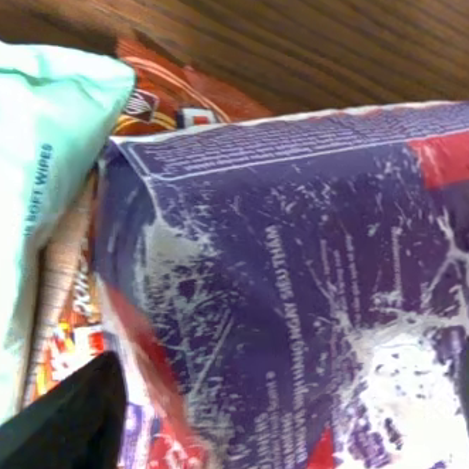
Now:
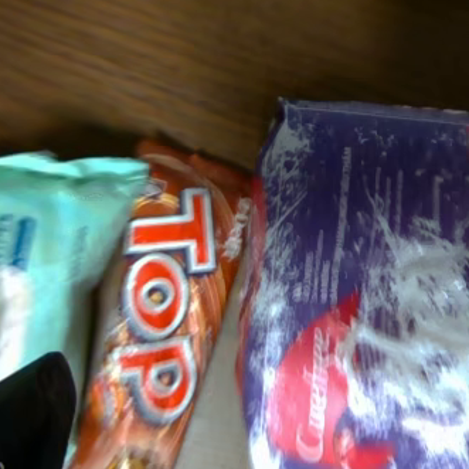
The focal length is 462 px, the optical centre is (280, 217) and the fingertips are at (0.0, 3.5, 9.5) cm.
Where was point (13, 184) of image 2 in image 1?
out of view
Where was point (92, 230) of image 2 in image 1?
[60, 150]
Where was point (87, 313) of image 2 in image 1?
[32, 280]
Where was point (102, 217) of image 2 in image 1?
[75, 133]
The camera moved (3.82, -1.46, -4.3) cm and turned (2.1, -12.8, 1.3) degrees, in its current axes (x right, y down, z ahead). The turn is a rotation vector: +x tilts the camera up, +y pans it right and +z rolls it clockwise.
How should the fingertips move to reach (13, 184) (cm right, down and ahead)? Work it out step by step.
In image 1: out of view, so can't triangulate
Depth ≈ 15.3 cm
Right of the camera = (x - centre x) * depth / focal length = (13 - 280) * 15.3 / 462 = -8.8 cm
Down from the camera = (y - centre y) * depth / focal length = (184 - 217) * 15.3 / 462 = -1.1 cm
From the fingertips = (right, down, depth) - fingertips = (-8.8, -1.1, 15.3) - (0.0, 3.5, 9.5) = (-8.8, -4.6, 5.8) cm
Between the fingers? no
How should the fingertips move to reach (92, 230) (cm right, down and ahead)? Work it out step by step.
In image 1: (60, 150)
Lens distortion: small
Without the rotation = (60, 150) rotated by (-2.1, 12.8, -1.3) degrees = (176, 175)
Shift in x = 176 - 92 = 84 px
Pixels from centre = 176 - 280 = -104 px
Depth = (focal length * move right - pixels from centre * move ahead) / shift = (462 * 3.82 - (-104) * (-4.3)) / 84 = (1764.84 - 447.2) / 84 = 1317.64 / 84 = 15.7 cm
Right of the camera = (x - centre x) * depth / focal length = (92 - 280) * 15.7 / 462 = -6.4 cm
Down from the camera = (y - centre y) * depth / focal length = (230 - 217) * 15.7 / 462 = 0.4 cm
From the fingertips = (right, down, depth) - fingertips = (-6.4, 0.4, 15.7) - (0.0, 3.5, 9.5) = (-6.4, -3.1, 6.2) cm
Between the fingers? no
